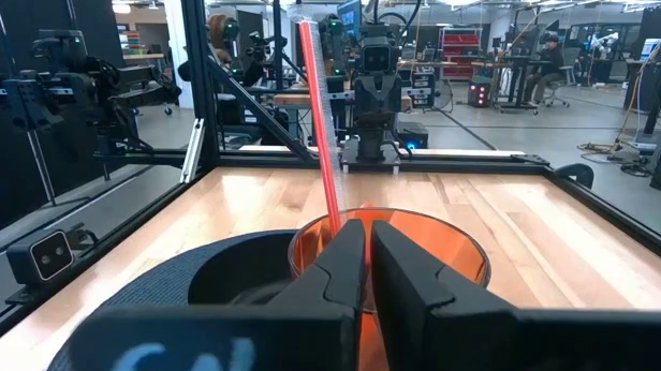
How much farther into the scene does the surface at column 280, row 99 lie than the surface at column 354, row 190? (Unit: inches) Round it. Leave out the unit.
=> 56
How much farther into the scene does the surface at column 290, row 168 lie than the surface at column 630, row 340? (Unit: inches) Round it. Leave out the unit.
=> 28
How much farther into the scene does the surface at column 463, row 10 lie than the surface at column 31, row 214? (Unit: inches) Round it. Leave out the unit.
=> 95
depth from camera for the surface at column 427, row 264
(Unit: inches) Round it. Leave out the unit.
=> 3
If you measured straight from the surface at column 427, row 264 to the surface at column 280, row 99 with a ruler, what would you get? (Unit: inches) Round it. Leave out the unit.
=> 81
